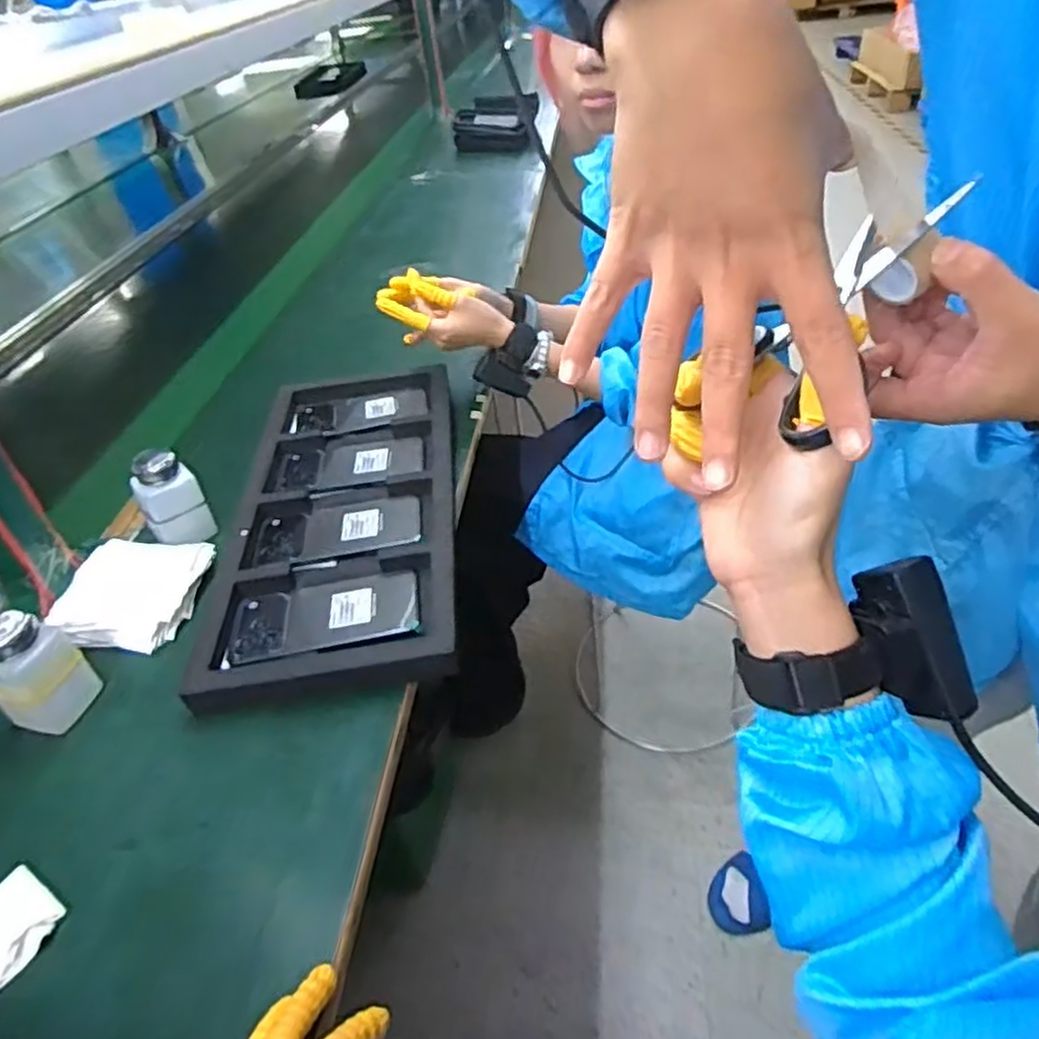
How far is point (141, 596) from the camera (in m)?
0.706
